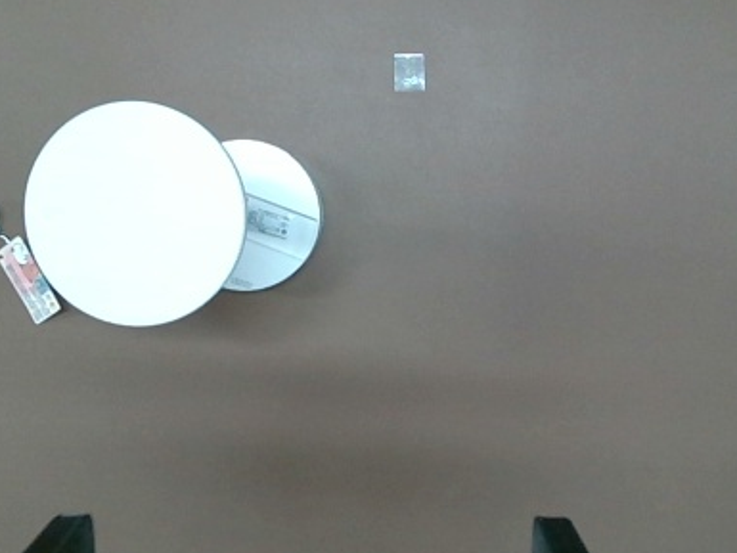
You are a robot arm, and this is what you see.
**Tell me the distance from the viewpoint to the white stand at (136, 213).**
15.0 in.

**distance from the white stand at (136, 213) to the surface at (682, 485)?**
19.7 in.

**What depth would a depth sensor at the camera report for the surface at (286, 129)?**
23.4 in.

